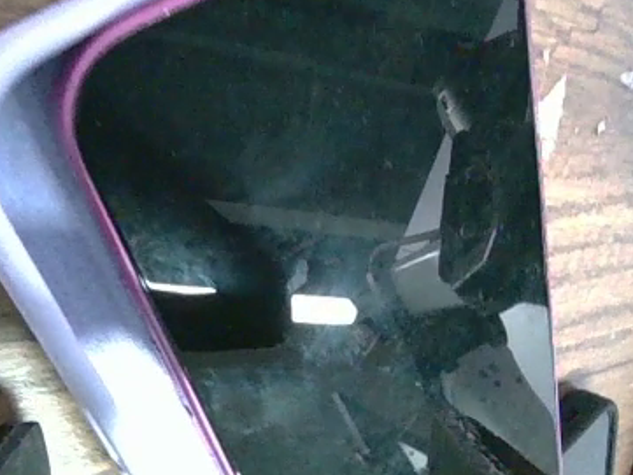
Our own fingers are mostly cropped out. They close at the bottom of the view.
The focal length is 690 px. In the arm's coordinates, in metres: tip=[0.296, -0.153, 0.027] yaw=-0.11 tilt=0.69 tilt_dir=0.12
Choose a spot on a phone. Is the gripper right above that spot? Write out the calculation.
Phone: pixel (302, 144)
Where the gripper would land: (221, 448)
Error right in the picture ≈ 0.012 m
Error up in the picture ≈ 0.043 m
Picture right, in the arm's axes = (cos(yaw), sin(yaw)) = (cos(-0.11), sin(-0.11)) = (0.994, -0.110)
Picture up, in the arm's axes = (-sin(yaw), cos(yaw)) = (0.110, 0.994)
Move = error right × picture right + error up × picture up = 0.012 × (0.994, -0.110) + 0.043 × (0.110, 0.994) = (0.017, 0.041) m
Goal = tip + move = (0.296, -0.153) + (0.017, 0.041) = (0.313, -0.112) m
Length of the move = √(0.017² + 0.041²) = 0.044 m
Lined up (within 0.02 m)? 0.044 ≥ 0.02, so no
